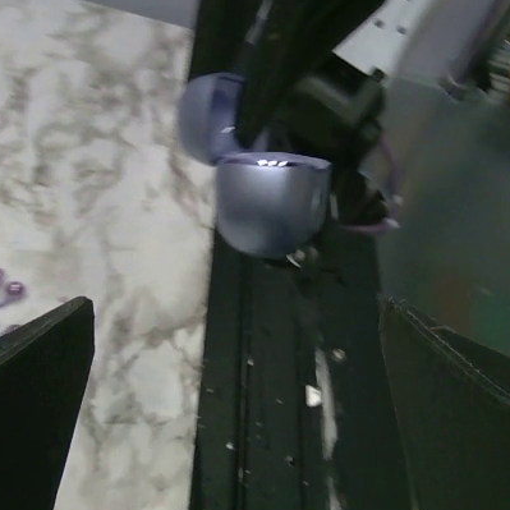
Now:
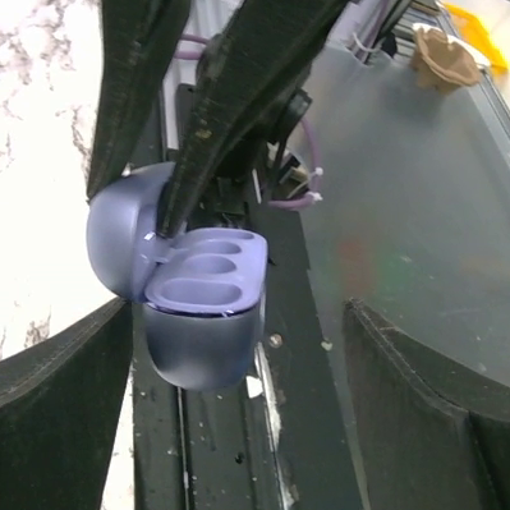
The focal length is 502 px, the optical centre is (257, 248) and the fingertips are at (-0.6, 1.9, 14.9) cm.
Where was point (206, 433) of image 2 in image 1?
[262, 433]
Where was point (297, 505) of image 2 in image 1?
out of view
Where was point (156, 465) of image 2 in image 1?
[214, 456]
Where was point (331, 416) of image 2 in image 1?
[389, 434]
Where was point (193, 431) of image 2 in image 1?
[251, 429]
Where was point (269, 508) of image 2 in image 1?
out of view
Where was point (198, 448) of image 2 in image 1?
[254, 445]
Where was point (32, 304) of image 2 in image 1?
[121, 300]
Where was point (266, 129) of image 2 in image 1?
[339, 152]
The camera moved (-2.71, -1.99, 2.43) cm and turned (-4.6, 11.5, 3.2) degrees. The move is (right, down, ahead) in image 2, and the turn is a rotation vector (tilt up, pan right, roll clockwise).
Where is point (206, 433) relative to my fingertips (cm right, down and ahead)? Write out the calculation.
In image 1: (262, 433)
Lens distortion: small
With the camera's turn undone = (262, 433) rotated by (4.6, -11.5, -3.2) degrees = (170, 393)
Parallax in y = 393 - 433 = -40 px
Pixels from centre = 393 - 248 = 145 px
Depth = (focal length * move down - pixels from centre * move ahead) / parallax = (502 * (-1.99) - 145 * 2.43) / (-40) = (-998.98 - 352.35) / (-40) = -1351.33 / (-40) = 33.8 cm
Right of the camera = (x - centre x) * depth / focal length = (206 - 257) * 33.8 / 502 = -3.4 cm
Down from the camera = (y - centre y) * depth / focal length = (433 - 248) * 33.8 / 502 = 12.5 cm
From the fingertips = (right, down, depth) - fingertips = (-3.4, 12.5, 33.8) - (-0.6, 1.9, 14.9) = (-2.8, 10.6, 18.9) cm
Would the fingertips close on that exact spot? no
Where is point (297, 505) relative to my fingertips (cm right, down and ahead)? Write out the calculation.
In image 1: out of view, so can't triangulate
Estimated depth: about 33.4 cm
Right of the camera = (x - centre x) * depth / focal length = (297 - 257) * 33.4 / 502 = 2.7 cm
Down from the camera = (y - centre y) * depth / focal length = (505 - 248) * 33.4 / 502 = 17.1 cm
From the fingertips = (right, down, depth) - fingertips = (2.7, 17.1, 33.4) - (-0.6, 1.9, 14.9) = (3.3, 15.2, 18.5) cm
Would the fingertips close on that exact spot? no
